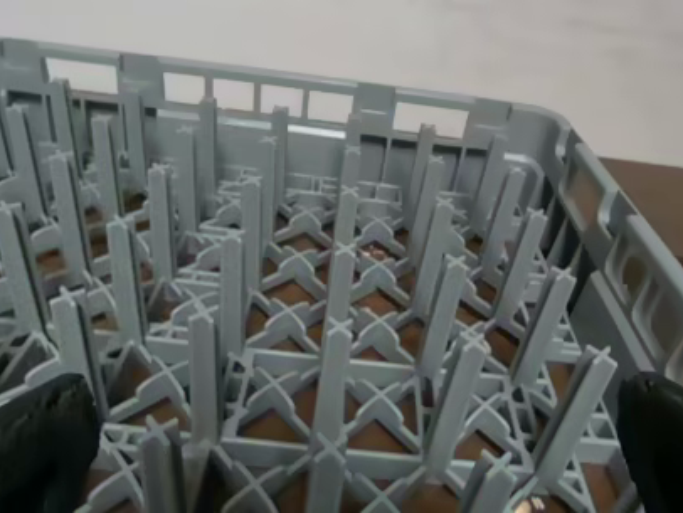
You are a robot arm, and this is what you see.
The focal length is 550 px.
the grey dish rack located at (317, 271) left-right relation to gripper = left
the grey dish rack located at (317, 271) depth value (cm) = 37.5
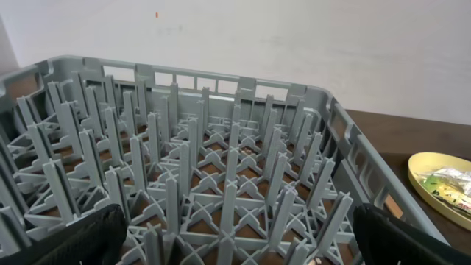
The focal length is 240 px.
the grey dish rack located at (221, 159) left-right relation to gripper = left
the grey dish rack located at (221, 159) depth value (cm) = 37.5
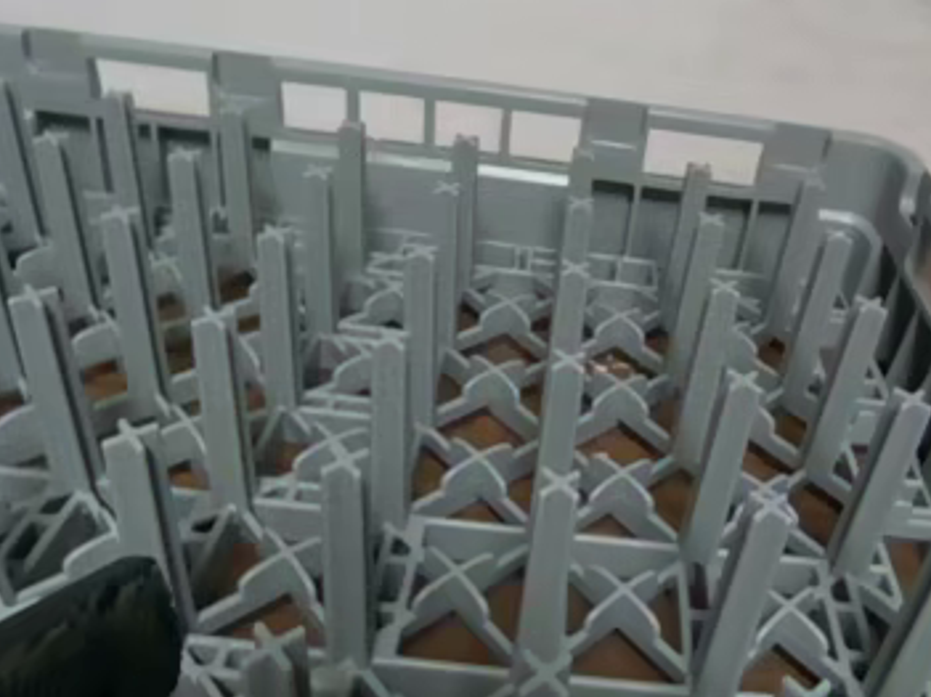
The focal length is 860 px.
the grey dish rack located at (523, 396) left-right relation to gripper = left
the grey dish rack located at (523, 396) depth value (cm) = 37.5
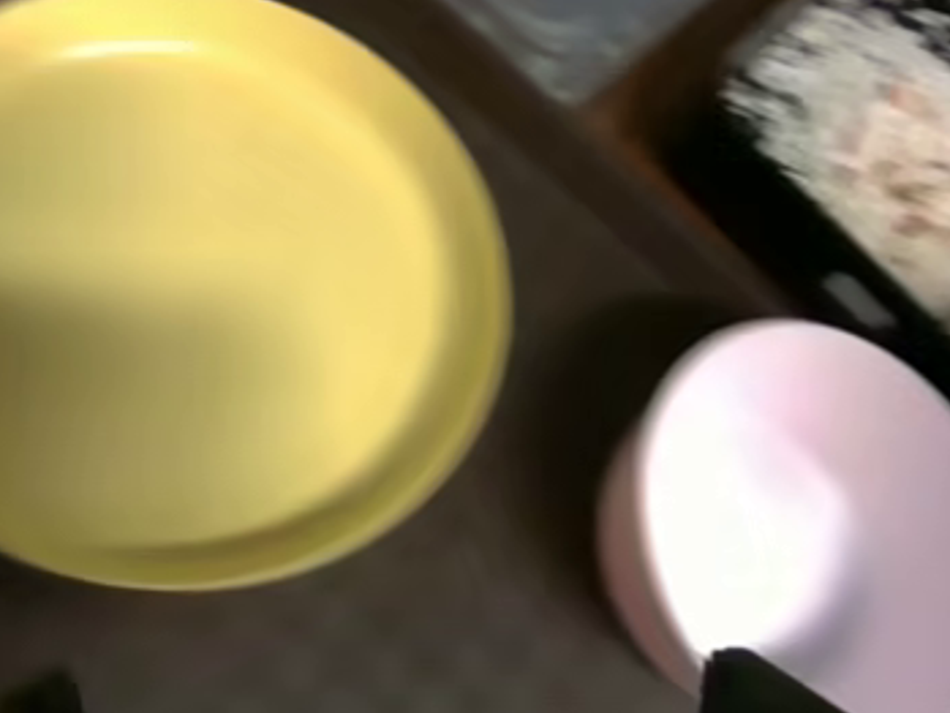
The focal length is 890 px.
the white bowl located at (812, 542) left-right relation to gripper = right
the white bowl located at (812, 542) depth value (cm) = 28.9
